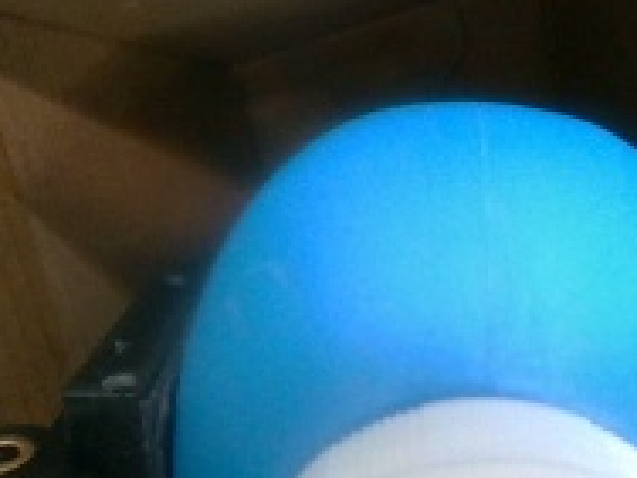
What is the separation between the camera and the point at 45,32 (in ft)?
0.364

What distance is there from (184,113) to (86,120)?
0.159ft

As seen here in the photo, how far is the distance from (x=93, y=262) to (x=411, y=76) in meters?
0.126

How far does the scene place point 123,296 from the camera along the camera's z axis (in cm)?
11.8

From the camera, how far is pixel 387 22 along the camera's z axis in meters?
0.206

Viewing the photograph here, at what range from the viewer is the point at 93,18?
11.4 centimetres

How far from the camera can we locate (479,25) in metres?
0.205

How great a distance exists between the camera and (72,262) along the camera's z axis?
0.106m

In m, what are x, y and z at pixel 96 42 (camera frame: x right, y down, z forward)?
(-0.037, -0.033, 0.128)

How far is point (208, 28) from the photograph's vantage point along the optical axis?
14.8cm

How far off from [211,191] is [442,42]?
0.082 metres

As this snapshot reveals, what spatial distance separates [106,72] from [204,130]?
0.160 feet

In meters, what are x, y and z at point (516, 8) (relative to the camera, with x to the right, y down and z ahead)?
(0.055, -0.064, 0.203)

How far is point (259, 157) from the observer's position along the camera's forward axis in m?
0.216

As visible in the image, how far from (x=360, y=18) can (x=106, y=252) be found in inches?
4.18

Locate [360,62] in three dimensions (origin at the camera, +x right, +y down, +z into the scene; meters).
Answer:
(0.012, -0.050, 0.211)

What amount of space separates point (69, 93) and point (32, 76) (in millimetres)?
10

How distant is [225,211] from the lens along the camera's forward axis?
178 mm
